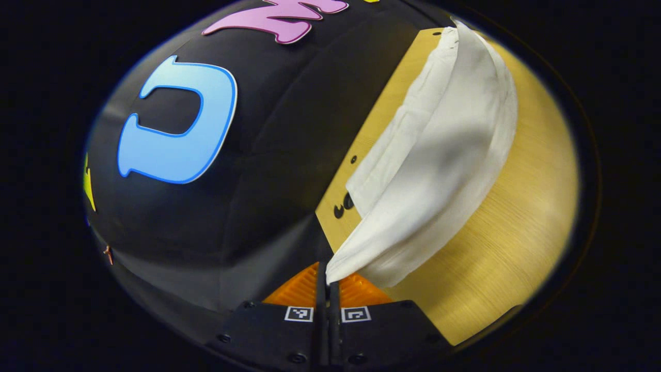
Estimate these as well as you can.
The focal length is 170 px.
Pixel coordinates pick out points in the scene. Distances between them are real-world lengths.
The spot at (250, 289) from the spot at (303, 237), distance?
28.9 cm.
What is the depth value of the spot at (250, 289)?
40.0 cm.
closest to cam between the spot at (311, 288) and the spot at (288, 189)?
The spot at (311, 288).
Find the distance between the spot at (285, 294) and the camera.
7.8 cm.
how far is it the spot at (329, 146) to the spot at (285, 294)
42.1 cm.
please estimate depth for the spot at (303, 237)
54.1 cm.
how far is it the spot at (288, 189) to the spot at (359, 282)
38.1 cm.
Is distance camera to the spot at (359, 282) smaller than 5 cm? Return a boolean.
False
